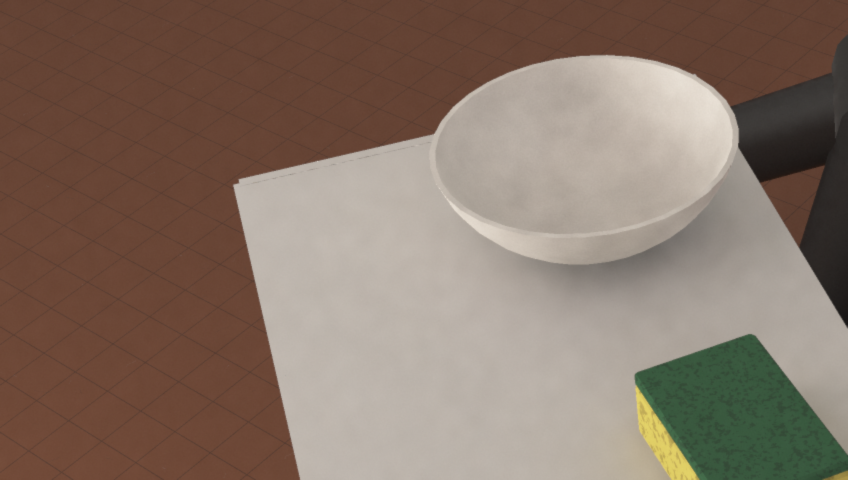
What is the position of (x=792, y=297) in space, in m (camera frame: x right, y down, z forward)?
(0.177, 0.028, 0.939)

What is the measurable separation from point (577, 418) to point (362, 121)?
1.34 metres

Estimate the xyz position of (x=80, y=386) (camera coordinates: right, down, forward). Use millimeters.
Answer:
(-335, 143, 1912)

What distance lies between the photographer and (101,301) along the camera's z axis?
2.01 m

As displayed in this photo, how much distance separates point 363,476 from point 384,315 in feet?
0.36

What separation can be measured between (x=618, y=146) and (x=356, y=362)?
19.7cm

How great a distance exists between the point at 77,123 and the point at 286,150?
0.891ft

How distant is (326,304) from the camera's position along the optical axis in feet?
3.22

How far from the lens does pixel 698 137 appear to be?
3.301 ft

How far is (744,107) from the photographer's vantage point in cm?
155.3

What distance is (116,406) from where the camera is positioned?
188.2 cm

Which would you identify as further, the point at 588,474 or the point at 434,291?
the point at 434,291

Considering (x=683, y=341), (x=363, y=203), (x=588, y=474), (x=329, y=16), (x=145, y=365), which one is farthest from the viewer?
(x=329, y=16)

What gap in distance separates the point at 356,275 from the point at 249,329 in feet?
3.16

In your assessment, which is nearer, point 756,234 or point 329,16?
point 756,234

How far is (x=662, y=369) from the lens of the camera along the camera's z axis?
85.9cm

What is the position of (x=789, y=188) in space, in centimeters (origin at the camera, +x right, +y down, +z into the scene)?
(37.5, -5.3, 200.9)

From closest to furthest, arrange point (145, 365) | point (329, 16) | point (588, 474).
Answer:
point (588, 474)
point (145, 365)
point (329, 16)

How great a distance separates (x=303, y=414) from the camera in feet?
3.02

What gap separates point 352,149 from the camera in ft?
7.11

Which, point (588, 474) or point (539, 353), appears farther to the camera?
point (539, 353)

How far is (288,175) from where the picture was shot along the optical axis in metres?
1.07

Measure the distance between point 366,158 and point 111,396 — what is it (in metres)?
0.89
